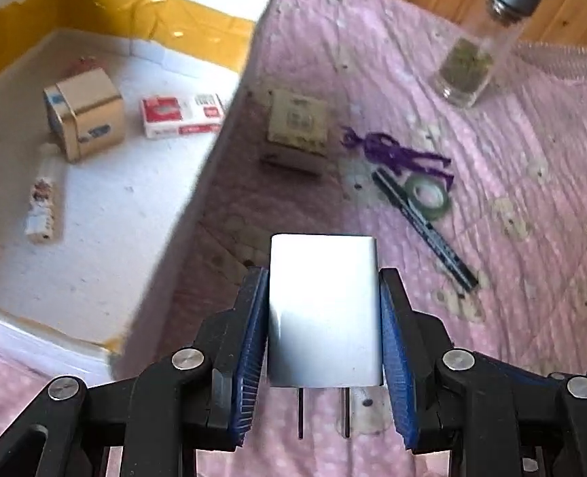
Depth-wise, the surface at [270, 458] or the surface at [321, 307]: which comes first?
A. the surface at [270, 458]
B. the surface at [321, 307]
B. the surface at [321, 307]
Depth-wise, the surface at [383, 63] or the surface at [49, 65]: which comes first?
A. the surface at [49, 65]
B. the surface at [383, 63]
A. the surface at [49, 65]
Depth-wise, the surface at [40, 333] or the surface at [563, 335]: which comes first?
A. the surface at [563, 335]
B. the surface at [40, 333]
B. the surface at [40, 333]
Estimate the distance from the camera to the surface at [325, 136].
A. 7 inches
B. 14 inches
B. 14 inches
